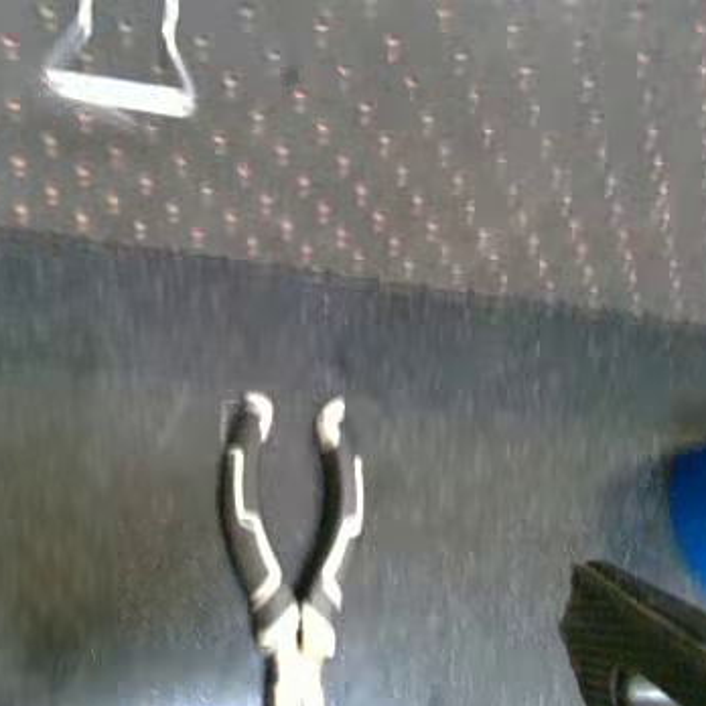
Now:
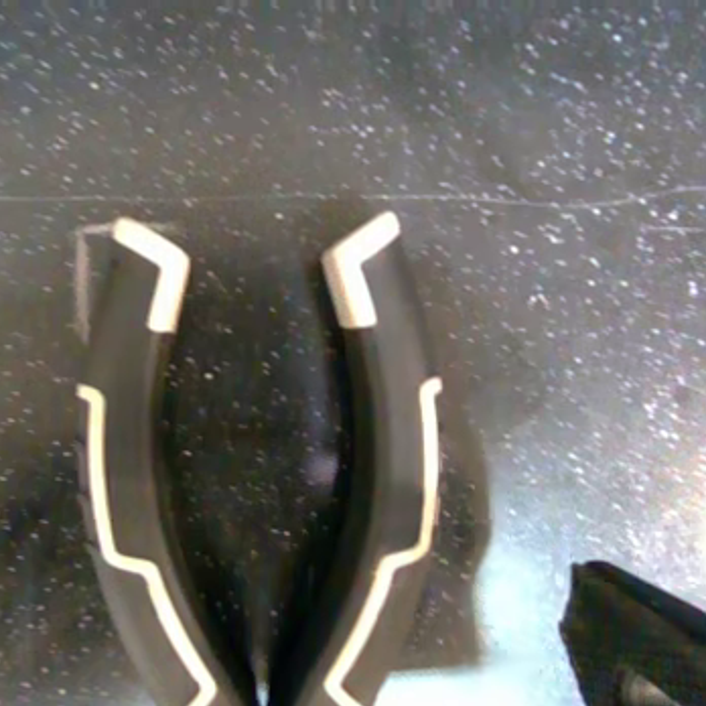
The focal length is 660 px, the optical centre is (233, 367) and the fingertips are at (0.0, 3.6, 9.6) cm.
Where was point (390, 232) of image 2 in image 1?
[342, 412]
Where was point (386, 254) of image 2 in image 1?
[341, 417]
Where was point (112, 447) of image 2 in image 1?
[245, 470]
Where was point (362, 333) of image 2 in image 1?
[334, 450]
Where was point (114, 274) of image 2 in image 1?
[246, 413]
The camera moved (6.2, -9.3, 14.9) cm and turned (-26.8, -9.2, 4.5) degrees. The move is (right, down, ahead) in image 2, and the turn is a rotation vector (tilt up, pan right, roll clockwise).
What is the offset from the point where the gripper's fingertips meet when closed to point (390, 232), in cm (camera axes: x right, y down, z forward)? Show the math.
In image 1: (342, 412)
Lens distortion: small
With the camera's turn undone = (342, 412) rotated by (26.8, 9.2, -4.5) degrees = (462, 67)
Shift in y = 67 - 232 = -165 px
Pixels from centre = 67 - 367 = -300 px
Depth = (focal length · move down - pixels from centre · move ahead) / shift = (660 · (-9.3) - (-300) · 14.9) / (-165) = (-6138 - (-4470)) / (-165) = -1668 / (-165) = 10.1 cm
Right of the camera = (x - centre x) · depth / focal length = (390 - 233) · 10.1 / 660 = 2.4 cm
Down from the camera = (y - centre y) · depth / focal length = (232 - 367) · 10.1 / 660 = -2.1 cm
Offset = (right, down, depth) - fingertips = (2.4, -2.1, 10.1) - (0.0, 3.6, 9.6) = (2.4, -5.7, 0.5) cm
Between the fingers? no
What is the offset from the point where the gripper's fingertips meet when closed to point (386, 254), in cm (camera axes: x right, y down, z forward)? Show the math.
In image 1: (341, 417)
Lens distortion: small
With the camera's turn undone = (341, 417) rotated by (26.8, 9.2, -4.5) degrees = (461, 74)
Shift in y = 74 - 254 = -180 px
Pixels from centre = 74 - 367 = -293 px
Depth = (focal length · move down - pixels from centre · move ahead) / shift = (660 · (-9.3) - (-293) · 14.9) / (-180) = (-6138 - (-4365.7)) / (-180) = -1772.3 / (-180) = 9.8 cm
Right of the camera = (x - centre x) · depth / focal length = (386 - 233) · 9.8 / 660 = 2.3 cm
Down from the camera = (y - centre y) · depth / focal length = (254 - 367) · 9.8 / 660 = -1.7 cm
Offset = (right, down, depth) - fingertips = (2.3, -1.7, 9.8) - (0.0, 3.6, 9.6) = (2.3, -5.3, 0.2) cm
Between the fingers? no
